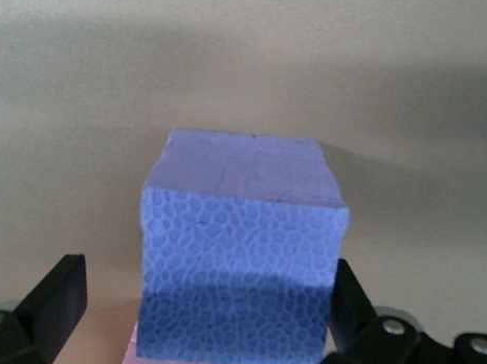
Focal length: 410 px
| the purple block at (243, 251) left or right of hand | right |
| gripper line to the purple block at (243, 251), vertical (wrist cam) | 28 millimetres up |
